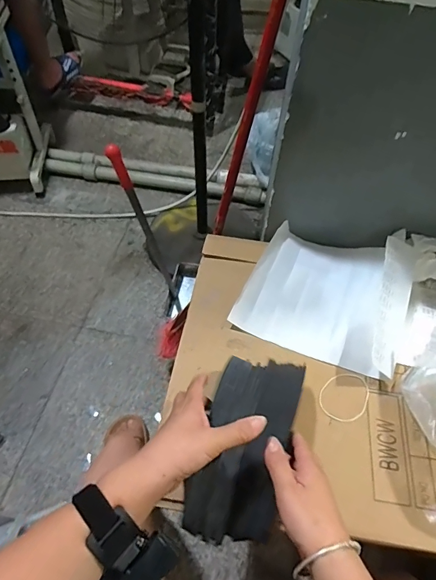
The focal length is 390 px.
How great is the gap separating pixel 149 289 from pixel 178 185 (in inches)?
19.38

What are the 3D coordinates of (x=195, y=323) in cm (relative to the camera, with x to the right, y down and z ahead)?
(-3.4, 5.0, 59.0)

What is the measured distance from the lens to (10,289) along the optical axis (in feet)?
4.309

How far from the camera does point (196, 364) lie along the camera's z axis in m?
0.562

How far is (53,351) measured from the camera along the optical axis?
1205 millimetres

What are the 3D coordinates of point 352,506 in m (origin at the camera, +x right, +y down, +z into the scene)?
(0.157, 0.252, 0.457)

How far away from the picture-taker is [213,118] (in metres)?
1.835

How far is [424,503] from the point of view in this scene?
0.462 m

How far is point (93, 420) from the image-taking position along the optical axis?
1.077m

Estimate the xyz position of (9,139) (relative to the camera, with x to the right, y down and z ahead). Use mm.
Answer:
(-723, -523, 1362)

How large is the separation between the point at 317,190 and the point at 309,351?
9.89 inches

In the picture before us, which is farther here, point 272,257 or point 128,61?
point 128,61

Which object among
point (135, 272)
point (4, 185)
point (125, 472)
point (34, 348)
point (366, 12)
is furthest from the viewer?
point (4, 185)

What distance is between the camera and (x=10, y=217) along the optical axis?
1488 millimetres

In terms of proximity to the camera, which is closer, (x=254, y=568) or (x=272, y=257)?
(x=272, y=257)

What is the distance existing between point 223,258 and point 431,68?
37.9cm

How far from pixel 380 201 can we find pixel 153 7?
1806 millimetres

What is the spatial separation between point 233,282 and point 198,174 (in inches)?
27.50

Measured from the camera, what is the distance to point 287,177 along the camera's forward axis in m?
0.614

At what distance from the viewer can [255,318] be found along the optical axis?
1.969 feet

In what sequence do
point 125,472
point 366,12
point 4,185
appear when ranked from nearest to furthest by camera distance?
point 125,472, point 366,12, point 4,185

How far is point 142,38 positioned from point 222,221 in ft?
4.675

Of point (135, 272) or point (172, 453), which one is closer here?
point (172, 453)
